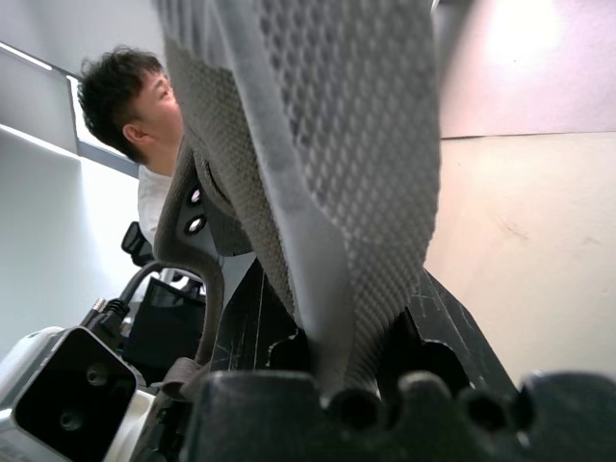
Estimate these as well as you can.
In terms of distance to the camera, between the surface at (x=192, y=184) and the person at (x=125, y=105) the larger belongs to the person at (x=125, y=105).
The depth of the surface at (x=395, y=283) is 2.7 inches.
For the surface at (x=608, y=170) versus the surface at (x=25, y=362), closer to the camera is the surface at (x=25, y=362).
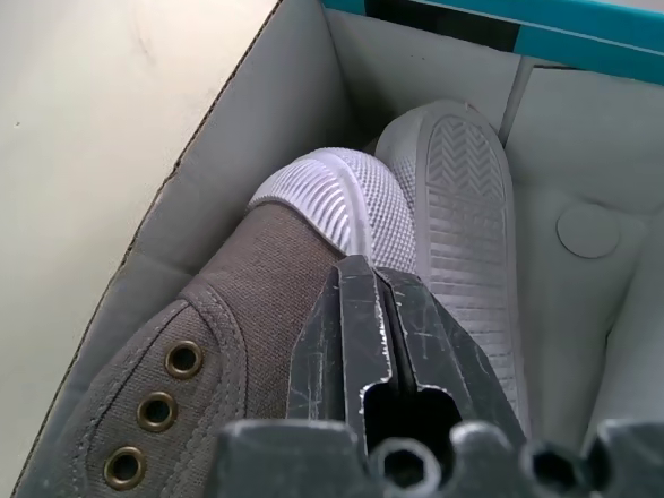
In terms of distance to the camera, between the surface at (x=223, y=490) and the surface at (x=172, y=388) the larger belongs to the surface at (x=172, y=388).
The depth of the grey shoe at (x=220, y=324) is 4.0 inches.
For the surface at (x=649, y=84) versus the surface at (x=312, y=385), closer to the camera is the surface at (x=312, y=385).
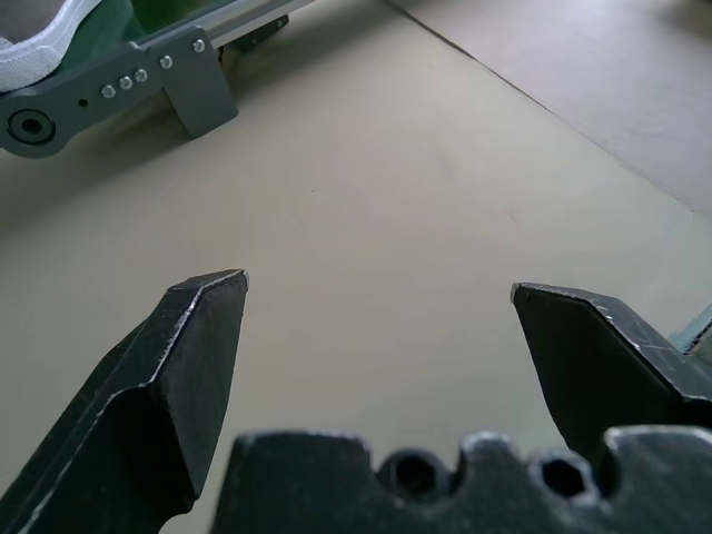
In terms of distance to the camera, between the surface at (x=438, y=169) and the surface at (x=502, y=240) the larger belongs to the surface at (x=438, y=169).
The depth of the pale shoe sole at (x=33, y=41) is 9.1 inches.
For the surface at (x=175, y=371) versus the surface at (x=502, y=109), closer to the camera is the surface at (x=175, y=371).
